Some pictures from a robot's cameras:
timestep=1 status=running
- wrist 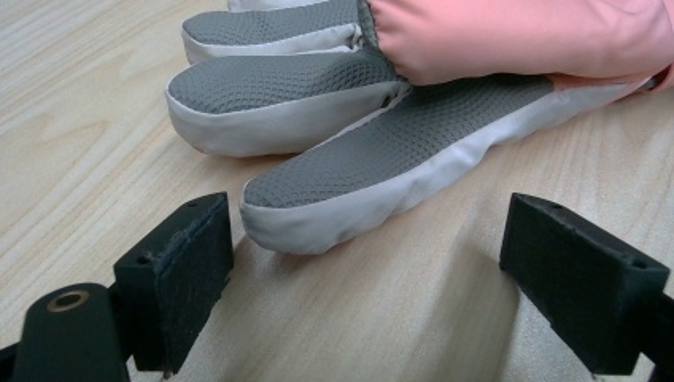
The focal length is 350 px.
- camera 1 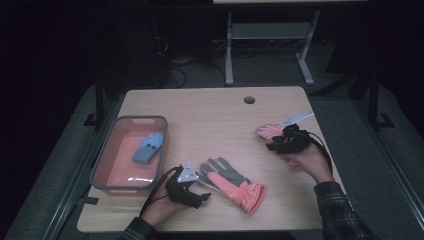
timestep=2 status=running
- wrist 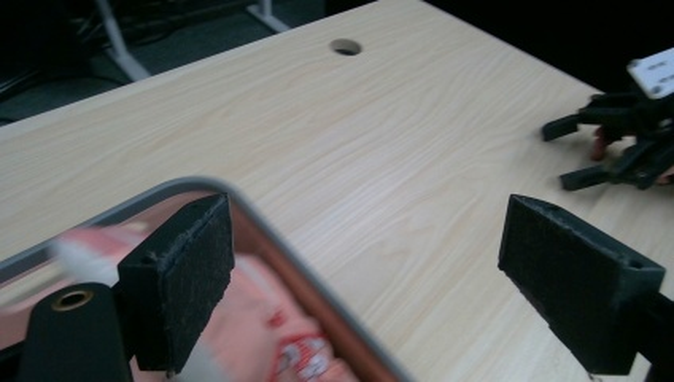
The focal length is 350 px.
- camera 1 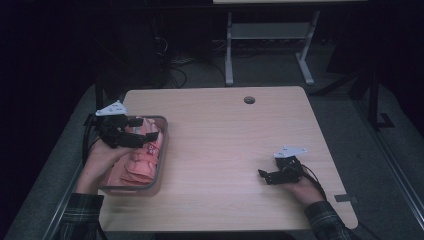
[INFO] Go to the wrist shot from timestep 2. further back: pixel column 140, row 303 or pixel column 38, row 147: pixel column 38, row 147
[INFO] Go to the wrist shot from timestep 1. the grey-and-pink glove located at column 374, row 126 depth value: 10 centimeters
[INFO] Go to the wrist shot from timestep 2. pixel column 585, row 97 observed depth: 51 centimeters
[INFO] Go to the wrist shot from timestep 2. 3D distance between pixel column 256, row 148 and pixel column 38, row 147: 21 centimeters
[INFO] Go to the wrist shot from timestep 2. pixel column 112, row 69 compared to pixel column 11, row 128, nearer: pixel column 11, row 128
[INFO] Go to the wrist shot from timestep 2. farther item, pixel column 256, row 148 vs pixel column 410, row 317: pixel column 256, row 148
